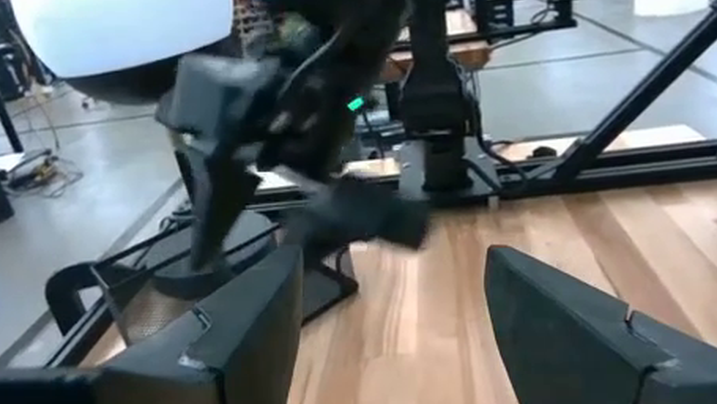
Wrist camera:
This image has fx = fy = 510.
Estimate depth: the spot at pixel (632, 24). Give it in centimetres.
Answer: Somewhere near 453 cm.
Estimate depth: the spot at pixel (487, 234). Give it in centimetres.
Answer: Somewhere near 58 cm.
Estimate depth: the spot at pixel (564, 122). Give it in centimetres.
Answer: Somewhere near 292 cm.
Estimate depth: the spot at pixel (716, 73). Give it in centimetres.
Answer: Somewhere near 314 cm.
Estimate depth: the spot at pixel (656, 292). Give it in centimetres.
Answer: Somewhere near 45 cm.
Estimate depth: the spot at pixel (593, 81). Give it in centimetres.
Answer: Somewhere near 355 cm.
